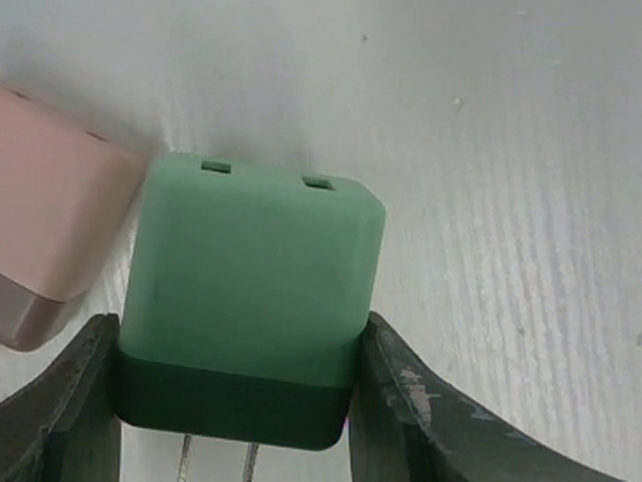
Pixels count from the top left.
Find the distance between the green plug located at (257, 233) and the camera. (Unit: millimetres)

approximately 121 millimetres

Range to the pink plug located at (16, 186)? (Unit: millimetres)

approximately 145 millimetres

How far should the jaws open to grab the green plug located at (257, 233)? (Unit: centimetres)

approximately 3.9 centimetres

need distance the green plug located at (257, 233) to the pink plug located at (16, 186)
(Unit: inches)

approximately 2.1 inches

